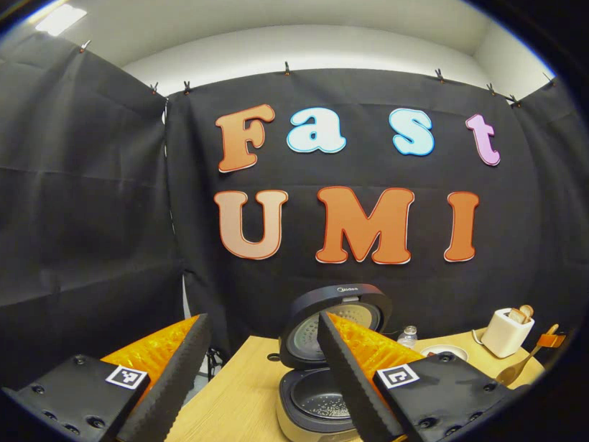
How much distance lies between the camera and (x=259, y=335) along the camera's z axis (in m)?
0.96

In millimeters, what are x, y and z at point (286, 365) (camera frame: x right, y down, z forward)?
(-5, 330, 379)

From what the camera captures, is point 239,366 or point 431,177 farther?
point 431,177

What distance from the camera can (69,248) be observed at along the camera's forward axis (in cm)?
43.2

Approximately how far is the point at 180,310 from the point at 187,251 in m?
0.34

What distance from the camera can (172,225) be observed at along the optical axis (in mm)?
1006

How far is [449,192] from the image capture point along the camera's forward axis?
29.68 inches

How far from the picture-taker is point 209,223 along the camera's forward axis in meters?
1.02

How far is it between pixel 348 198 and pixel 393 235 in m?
0.23

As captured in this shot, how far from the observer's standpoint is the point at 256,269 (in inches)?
36.72

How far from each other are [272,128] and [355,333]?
932mm

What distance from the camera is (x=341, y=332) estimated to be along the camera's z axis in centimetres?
12.6

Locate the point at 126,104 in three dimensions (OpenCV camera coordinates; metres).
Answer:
(-0.722, -0.604, 0.693)

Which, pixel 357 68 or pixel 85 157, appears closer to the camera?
pixel 85 157

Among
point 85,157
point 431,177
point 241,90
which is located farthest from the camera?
point 241,90

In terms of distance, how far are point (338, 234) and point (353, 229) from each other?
0.196ft

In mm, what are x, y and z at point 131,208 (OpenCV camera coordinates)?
(-638, -60, 737)

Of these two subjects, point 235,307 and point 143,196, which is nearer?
point 143,196

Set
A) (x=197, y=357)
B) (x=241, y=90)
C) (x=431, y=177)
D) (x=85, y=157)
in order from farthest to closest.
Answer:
(x=241, y=90) → (x=431, y=177) → (x=85, y=157) → (x=197, y=357)

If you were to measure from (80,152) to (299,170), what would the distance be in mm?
822

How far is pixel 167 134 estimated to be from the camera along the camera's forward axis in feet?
3.22

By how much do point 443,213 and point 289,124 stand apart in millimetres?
733

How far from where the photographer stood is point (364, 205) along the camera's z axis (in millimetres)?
817
